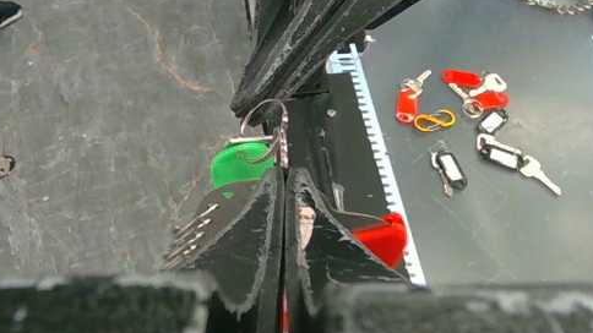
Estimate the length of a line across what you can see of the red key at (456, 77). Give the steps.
True size ~ 5.1 cm
Edges: (441, 76), (481, 81)
Size in pixels = sqrt((481 - 441)**2 + (81 - 76)**2) = 40 px
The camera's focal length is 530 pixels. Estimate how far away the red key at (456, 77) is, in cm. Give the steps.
Depth = focal length * true size / size in pixels = 530 * 5.1 / 40 = 67.6 cm
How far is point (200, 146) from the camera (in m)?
0.57
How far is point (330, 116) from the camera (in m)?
0.61
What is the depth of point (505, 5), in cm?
75.3
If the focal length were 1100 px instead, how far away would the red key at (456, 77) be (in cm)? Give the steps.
Depth = focal length * true size / size in pixels = 1100 * 5.1 / 40 = 140.2 cm
